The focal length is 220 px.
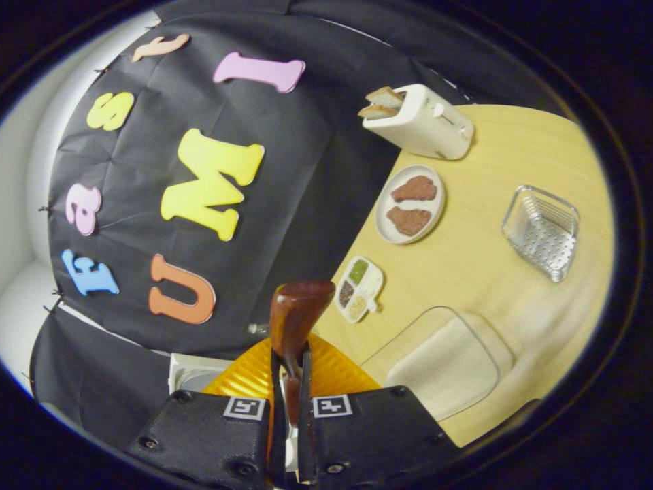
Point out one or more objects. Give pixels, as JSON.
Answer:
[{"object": "chopstick holder", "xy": [541, 232]}]

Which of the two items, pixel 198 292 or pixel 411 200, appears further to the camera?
pixel 198 292

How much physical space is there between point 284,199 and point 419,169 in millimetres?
409

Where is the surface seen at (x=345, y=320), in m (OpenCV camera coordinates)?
(0.056, 0.227, 0.561)

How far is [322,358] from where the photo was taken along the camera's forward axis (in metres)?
0.105

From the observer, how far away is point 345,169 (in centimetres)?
65.6

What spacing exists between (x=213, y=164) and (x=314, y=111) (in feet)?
1.220

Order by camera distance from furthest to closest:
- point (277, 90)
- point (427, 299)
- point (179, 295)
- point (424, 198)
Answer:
point (179, 295) > point (277, 90) > point (424, 198) > point (427, 299)

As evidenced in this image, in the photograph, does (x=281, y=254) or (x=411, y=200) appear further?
(x=281, y=254)

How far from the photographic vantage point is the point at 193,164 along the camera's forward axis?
1.871ft

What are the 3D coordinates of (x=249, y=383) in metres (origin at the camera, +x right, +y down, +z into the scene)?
(-0.031, 0.072, 0.077)

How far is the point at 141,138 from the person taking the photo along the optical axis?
481 mm

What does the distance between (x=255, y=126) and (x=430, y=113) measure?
1.660 ft

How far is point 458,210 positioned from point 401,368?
34.1 centimetres

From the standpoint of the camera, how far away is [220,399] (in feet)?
0.180

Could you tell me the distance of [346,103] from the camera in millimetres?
567

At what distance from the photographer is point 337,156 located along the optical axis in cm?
63.5

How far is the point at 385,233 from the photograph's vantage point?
0.534m
